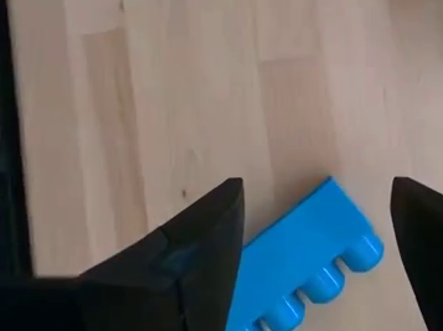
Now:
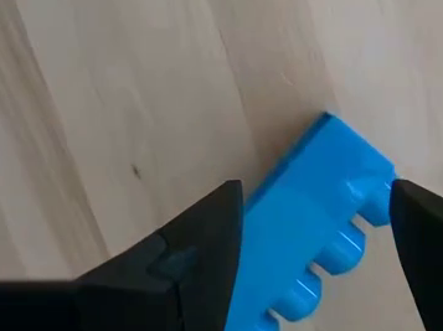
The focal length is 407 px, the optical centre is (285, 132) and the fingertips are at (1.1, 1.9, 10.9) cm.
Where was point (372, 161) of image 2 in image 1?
[356, 221]
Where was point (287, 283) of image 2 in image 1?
[276, 299]
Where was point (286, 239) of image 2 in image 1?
[281, 266]
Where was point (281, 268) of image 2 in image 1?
[273, 287]
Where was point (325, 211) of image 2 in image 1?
[314, 249]
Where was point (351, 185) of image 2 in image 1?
[337, 235]
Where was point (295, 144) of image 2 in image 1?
[303, 197]
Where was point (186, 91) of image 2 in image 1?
[232, 145]
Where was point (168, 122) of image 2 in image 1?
[214, 164]
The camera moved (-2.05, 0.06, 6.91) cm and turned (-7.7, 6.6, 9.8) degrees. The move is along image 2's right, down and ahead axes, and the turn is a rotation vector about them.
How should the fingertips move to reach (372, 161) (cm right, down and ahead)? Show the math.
Same point in image 1: (356, 221)
Lens distortion: small
With the camera's turn undone = (356, 221) rotated by (7.7, -6.6, -9.8) degrees = (317, 155)
Disparity in x = 317 - 372 = -55 px
Pixels from centre = 317 - 285 = 32 px
Depth = (focal length * move right - pixels from centre * move ahead) / disparity = (407 * (-2.05) - 32 * 6.91) / (-55) = (-834.35 - 221.12) / (-55) = -1055.47 / (-55) = 19.2 cm
Right of the camera = (x - centre x) * depth / focal length = (372 - 285) * 19.2 / 407 = 4.1 cm
Down from the camera = (y - centre y) * depth / focal length = (161 - 132) * 19.2 / 407 = 1.4 cm
Offset = (right, down, depth) - fingertips = (4.1, 1.4, 19.2) - (1.1, 1.9, 10.9) = (3.0, -0.5, 8.3) cm
Between the fingers? no
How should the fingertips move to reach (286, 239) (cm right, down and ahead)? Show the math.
Same point in image 1: (281, 266)
Lens distortion: small
With the camera's turn undone = (281, 266) rotated by (7.7, -6.6, -9.8) degrees = (253, 211)
Disparity in x = 253 - 286 = -33 px
Pixels from centre = 253 - 285 = -32 px
Depth = (focal length * move right - pixels from centre * move ahead) / disparity = (407 * (-2.05) - (-32) * 6.91) / (-33) = (-834.35 - (-221.12)) / (-33) = -613.23 / (-33) = 18.6 cm
Right of the camera = (x - centre x) * depth / focal length = (286 - 285) * 18.6 / 407 = 0.0 cm
Down from the camera = (y - centre y) * depth / focal length = (239 - 132) * 18.6 / 407 = 4.9 cm
Offset = (right, down, depth) - fingertips = (0.0, 4.9, 18.6) - (1.1, 1.9, 10.9) = (-1.1, 3.0, 7.7) cm
Between the fingers? no
